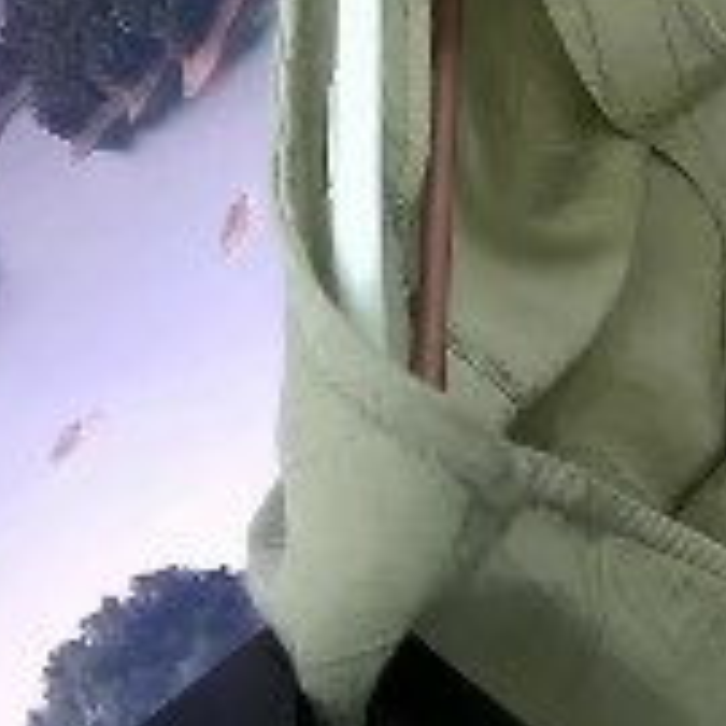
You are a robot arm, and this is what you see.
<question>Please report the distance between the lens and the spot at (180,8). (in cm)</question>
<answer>It's 43.7 cm away.</answer>
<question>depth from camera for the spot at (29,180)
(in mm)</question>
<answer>About 424 mm from the camera.</answer>
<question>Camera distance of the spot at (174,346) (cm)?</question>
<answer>I'd estimate 39.4 cm.</answer>
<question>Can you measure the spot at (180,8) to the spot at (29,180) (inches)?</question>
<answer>Roughly 3.0 in in a straight line.</answer>
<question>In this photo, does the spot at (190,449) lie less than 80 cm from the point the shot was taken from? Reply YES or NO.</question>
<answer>YES.</answer>
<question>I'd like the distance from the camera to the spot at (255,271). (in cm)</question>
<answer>The camera is 39.8 cm from the spot at (255,271).</answer>
